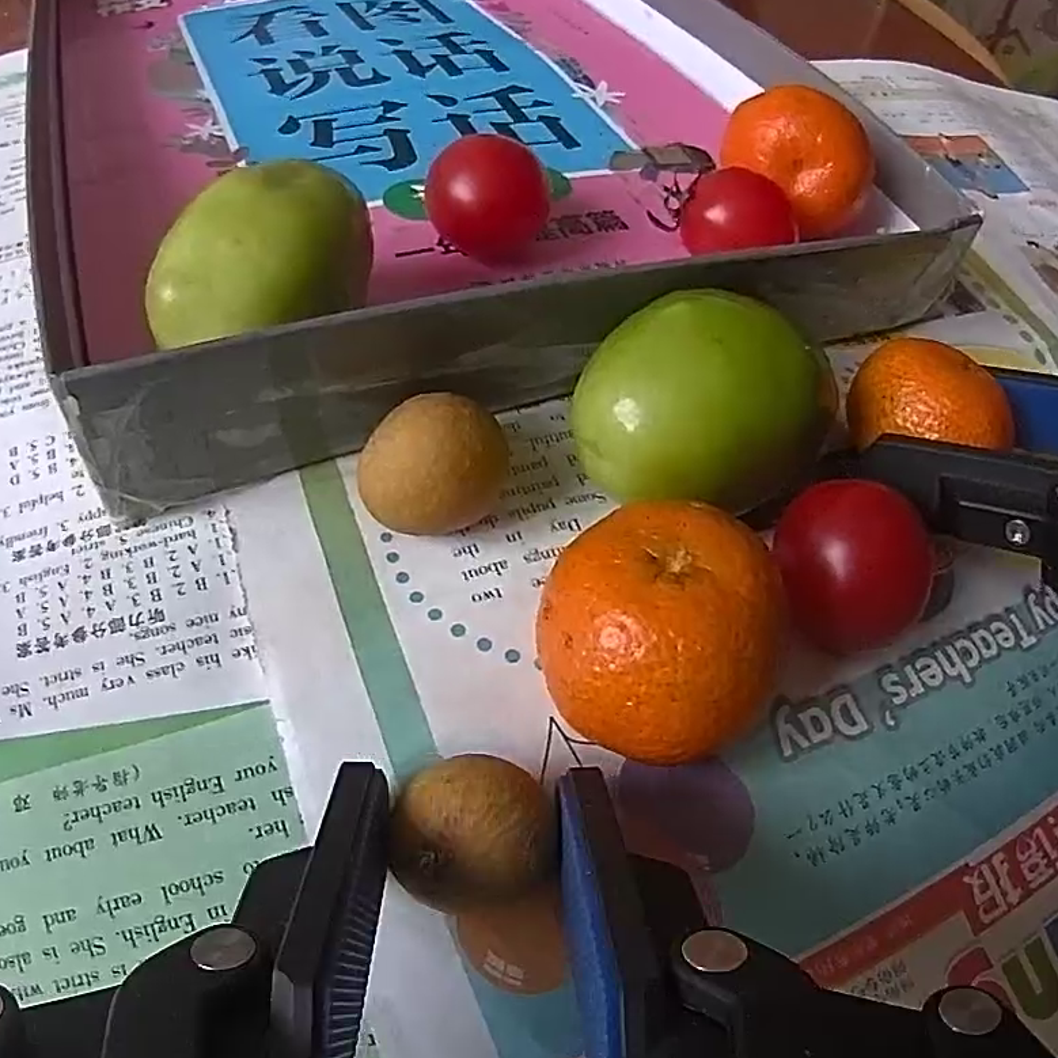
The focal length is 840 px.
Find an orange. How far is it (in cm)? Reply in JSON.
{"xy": [658, 628], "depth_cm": 11.5}
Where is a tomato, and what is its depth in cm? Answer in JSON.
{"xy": [484, 192], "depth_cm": 16.9}
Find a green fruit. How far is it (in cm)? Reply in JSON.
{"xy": [273, 247], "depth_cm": 12.9}
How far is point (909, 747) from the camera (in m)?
0.143
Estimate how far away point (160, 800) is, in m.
0.125
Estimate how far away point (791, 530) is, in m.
0.146
